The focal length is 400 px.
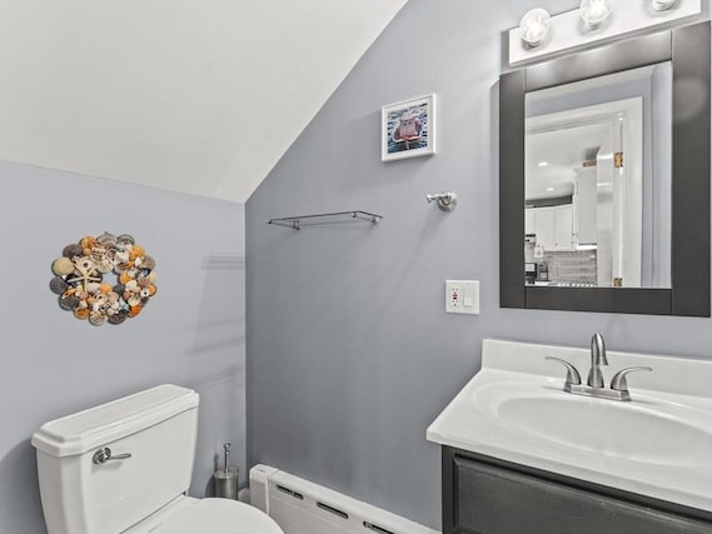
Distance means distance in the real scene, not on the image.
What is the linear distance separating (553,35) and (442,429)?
1.20 meters

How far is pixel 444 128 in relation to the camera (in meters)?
1.40

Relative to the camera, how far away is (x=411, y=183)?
147 centimetres

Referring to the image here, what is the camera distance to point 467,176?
1357 millimetres

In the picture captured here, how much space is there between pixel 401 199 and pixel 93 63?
1043mm

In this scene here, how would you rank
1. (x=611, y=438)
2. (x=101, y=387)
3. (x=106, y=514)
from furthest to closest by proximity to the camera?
(x=101, y=387), (x=106, y=514), (x=611, y=438)

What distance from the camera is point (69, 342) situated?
133cm

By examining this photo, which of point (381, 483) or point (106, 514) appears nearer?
point (106, 514)

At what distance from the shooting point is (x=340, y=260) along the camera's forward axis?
5.40 feet

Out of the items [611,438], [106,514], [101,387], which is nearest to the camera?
[611,438]

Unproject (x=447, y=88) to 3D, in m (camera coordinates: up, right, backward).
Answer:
(0.64, 0.32, -1.40)

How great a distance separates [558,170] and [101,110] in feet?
4.74

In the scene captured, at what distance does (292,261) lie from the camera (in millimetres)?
1794

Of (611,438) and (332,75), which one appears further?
(332,75)

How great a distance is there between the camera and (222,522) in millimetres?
1269

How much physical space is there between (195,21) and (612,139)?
1306 mm

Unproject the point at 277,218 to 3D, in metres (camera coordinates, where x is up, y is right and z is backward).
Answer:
(0.23, -0.37, -1.85)

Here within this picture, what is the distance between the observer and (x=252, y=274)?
1.93 m

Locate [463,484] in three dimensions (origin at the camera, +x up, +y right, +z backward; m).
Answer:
(-0.47, 0.23, -0.85)

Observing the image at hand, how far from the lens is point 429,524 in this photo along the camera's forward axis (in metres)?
1.44

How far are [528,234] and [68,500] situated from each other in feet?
5.16

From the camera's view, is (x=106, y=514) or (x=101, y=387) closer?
(x=106, y=514)

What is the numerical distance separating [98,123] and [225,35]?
19.7 inches
